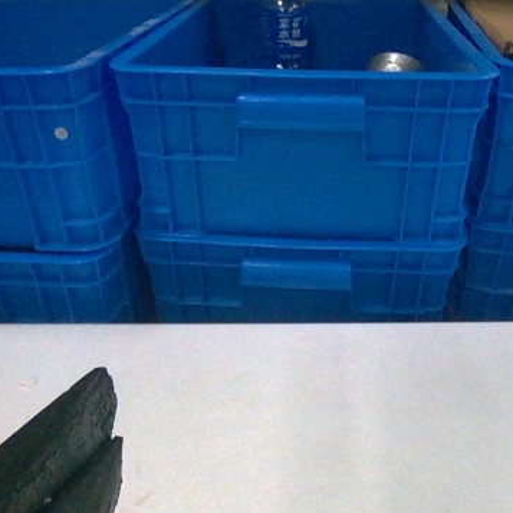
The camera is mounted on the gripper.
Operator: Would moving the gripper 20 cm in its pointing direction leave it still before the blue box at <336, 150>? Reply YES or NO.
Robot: YES
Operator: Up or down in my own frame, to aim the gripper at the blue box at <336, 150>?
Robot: down
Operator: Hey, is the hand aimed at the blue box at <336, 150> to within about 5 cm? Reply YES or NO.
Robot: NO
